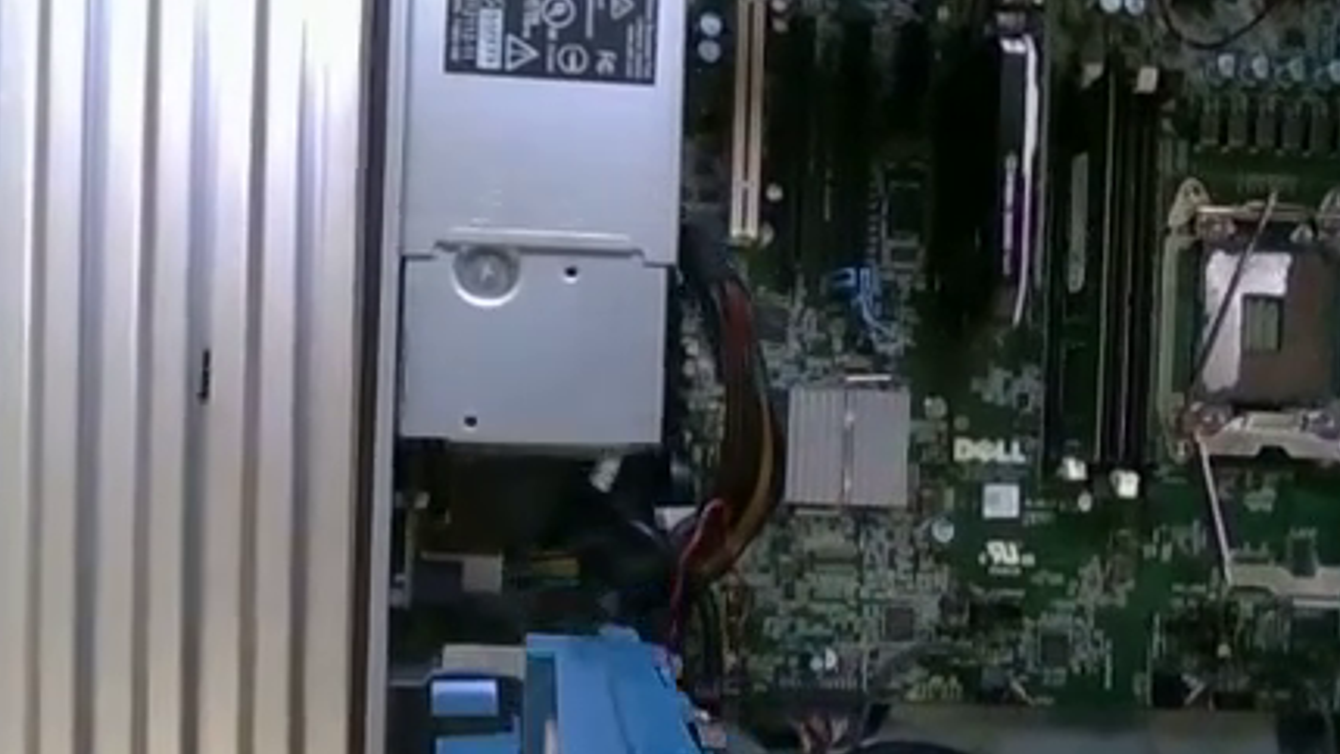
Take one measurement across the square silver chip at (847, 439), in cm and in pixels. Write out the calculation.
Real size: about 4.3 cm
Endpoints: (847, 384), (847, 506)
Size in the image = 506 - 384 = 122 px
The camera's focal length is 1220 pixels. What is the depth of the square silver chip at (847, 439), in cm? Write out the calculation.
Depth = focal length * real size / size in the image = 1220 * 4.3 / 122 = 43.0 cm
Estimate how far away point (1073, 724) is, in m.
0.452
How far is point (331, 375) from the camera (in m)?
0.454
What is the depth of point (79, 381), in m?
0.451
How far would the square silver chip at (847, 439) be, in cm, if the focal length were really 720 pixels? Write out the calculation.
Depth = focal length * real size / size in the image = 720 * 4.3 / 122 = 25.4 cm
